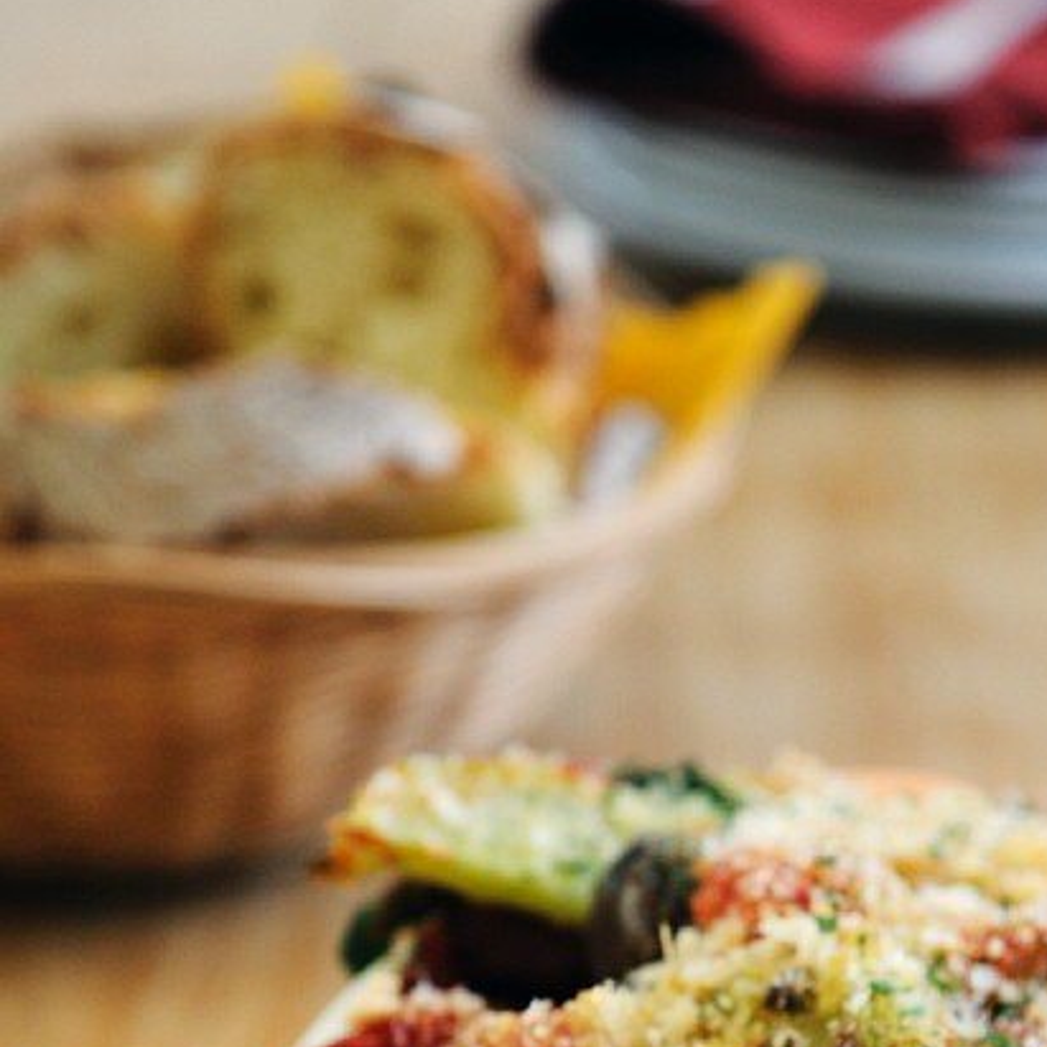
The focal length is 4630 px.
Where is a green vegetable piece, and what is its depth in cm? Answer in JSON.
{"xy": [485, 831], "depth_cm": 56.9}
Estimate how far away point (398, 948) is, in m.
0.576
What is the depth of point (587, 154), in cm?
100.9
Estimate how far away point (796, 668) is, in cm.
83.3
